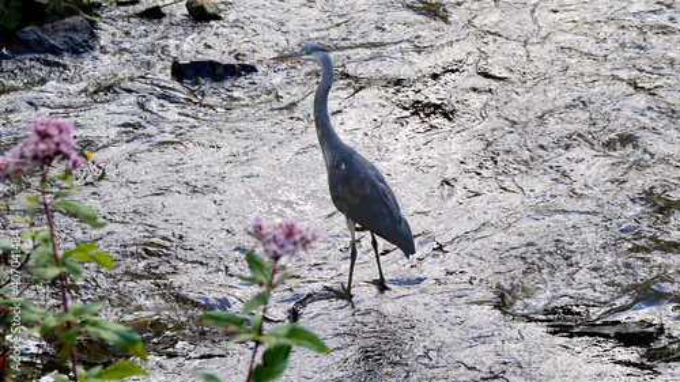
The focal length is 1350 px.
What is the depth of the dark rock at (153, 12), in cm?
1665.6
